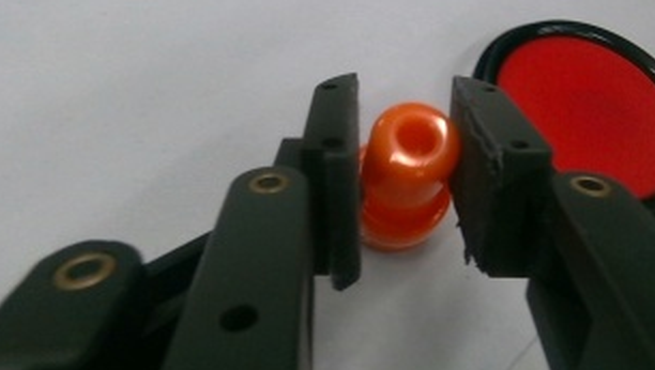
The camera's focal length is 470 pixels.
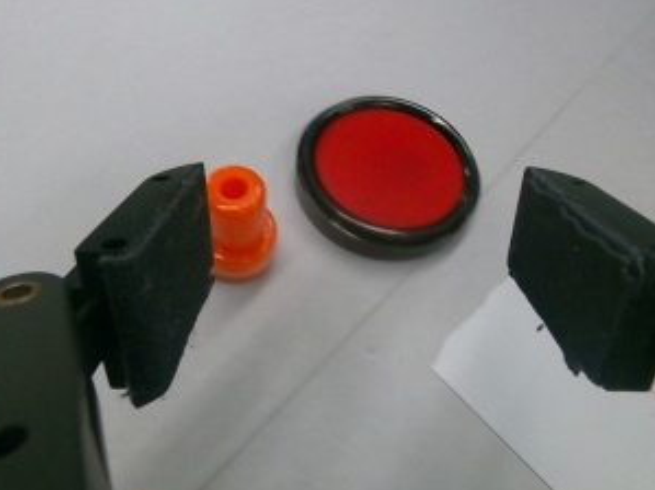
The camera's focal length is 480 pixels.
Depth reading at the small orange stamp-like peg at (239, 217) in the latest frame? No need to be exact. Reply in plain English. Looks like 13 centimetres.
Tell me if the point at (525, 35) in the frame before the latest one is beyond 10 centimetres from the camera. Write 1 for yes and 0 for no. 1
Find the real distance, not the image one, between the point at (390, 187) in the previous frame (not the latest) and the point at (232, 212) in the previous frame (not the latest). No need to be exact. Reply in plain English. About 4 centimetres apart.
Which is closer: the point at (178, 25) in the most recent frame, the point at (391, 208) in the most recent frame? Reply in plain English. The point at (391, 208) in the most recent frame.
